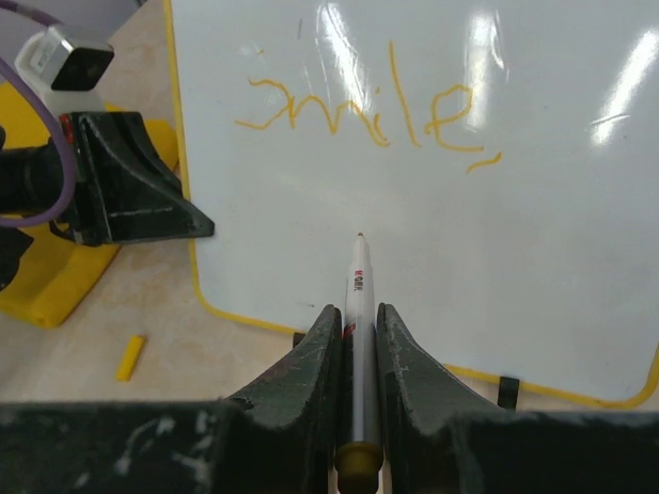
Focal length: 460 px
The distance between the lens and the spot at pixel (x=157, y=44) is 728 millimeters.
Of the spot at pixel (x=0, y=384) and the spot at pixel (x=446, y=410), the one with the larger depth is the spot at pixel (x=0, y=384).
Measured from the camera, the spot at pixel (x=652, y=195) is 235 millimeters away.
